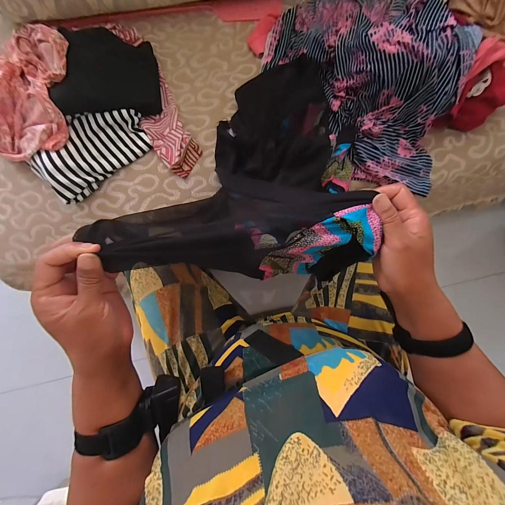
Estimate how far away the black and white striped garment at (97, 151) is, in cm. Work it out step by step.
Endpoints: (46, 182), (139, 113)
Real size ≈ 23.4 cm
Size in pixels = √((139 - 46)² + (182 - 113)²) = 116 px
Focal length ≈ 240 px
Depth = focal length × real size / size in pixels = 240 × 23.4 / 116 = 48.4 cm
